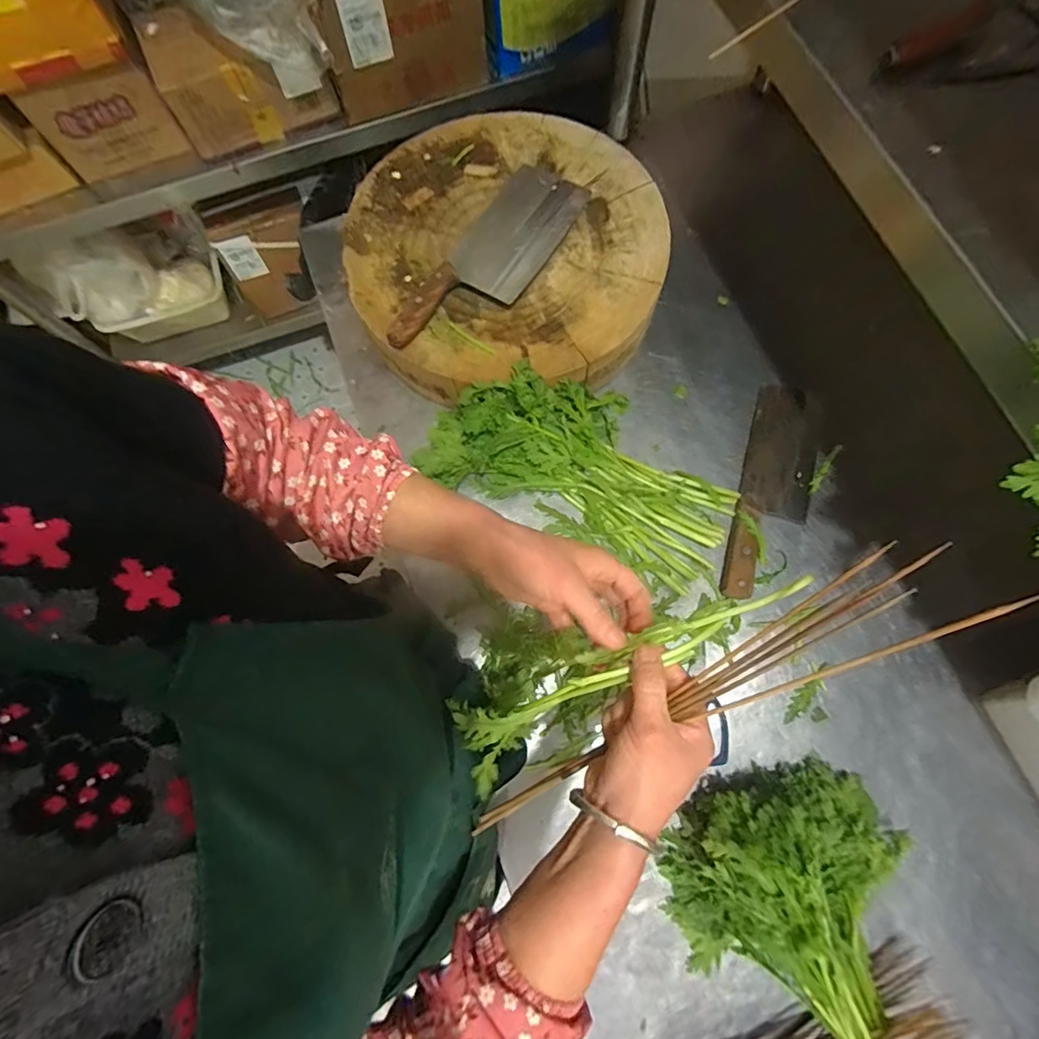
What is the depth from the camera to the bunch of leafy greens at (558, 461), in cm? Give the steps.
Edges: (437, 417), (714, 565)
Actual size across the line of sight ~ 37.7 cm
Size in the image = sqrt((714 - 437)**2 + (565 - 417)**2) = 314 px
Focal length ~ 500 px
Depth = focal length * actual size / size in the image = 500 * 37.7 / 314 = 60.0 cm
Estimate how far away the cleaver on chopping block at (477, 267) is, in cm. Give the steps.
Edges: (550, 168), (401, 349)
Actual size across the line of sight ~ 29.3 cm
Size in the image = sqrt((550 - 401)**2 + (349 - 168)**2) = 234 px
Depth = focal length * actual size / size in the image = 500 * 29.3 / 234 = 62.6 cm
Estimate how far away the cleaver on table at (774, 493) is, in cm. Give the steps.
Edges: (790, 387), (748, 597)
Actual size across the line of sight ~ 26.4 cm
Size in the image = sqrt((790 - 748)**2 + (597 - 387)**2) = 214 px
Depth = focal length * actual size / size in the image = 500 * 26.4 / 214 = 61.7 cm
